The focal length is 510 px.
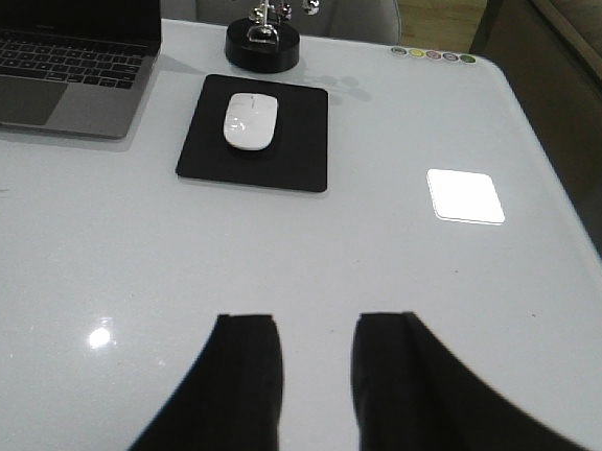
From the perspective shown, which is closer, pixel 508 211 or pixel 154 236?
pixel 154 236

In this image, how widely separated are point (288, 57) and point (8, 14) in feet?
1.221

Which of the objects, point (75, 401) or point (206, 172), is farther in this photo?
point (206, 172)

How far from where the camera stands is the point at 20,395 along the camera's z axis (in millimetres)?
373

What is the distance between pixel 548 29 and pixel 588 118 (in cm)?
31.5

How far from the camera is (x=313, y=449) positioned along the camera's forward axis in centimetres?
37.1

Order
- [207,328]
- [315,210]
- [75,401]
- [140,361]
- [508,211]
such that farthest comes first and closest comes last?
[508,211] → [315,210] → [207,328] → [140,361] → [75,401]

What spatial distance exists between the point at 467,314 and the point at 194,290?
0.803 feet

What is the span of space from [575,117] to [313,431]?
1.060 meters

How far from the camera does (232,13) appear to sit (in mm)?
916

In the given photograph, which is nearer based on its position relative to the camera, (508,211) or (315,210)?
(315,210)

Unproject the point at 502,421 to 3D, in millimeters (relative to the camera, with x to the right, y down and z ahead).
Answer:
(28, 27, 71)

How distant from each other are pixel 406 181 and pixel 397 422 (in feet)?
1.717

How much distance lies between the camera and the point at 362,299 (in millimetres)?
466

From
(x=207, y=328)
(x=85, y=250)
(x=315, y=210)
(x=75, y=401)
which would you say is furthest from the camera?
(x=315, y=210)

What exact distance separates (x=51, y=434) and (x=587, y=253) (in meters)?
0.518

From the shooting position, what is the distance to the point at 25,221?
18.86 inches

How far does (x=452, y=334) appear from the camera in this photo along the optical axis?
45.1cm

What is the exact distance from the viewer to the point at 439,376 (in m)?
0.084

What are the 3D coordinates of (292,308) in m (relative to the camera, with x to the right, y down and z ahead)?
(-0.008, 0.072, 0.449)

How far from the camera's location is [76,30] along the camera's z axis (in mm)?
694

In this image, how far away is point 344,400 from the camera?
0.398 m

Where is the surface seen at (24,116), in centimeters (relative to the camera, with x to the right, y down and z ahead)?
(-30.2, -11.9, 56.6)
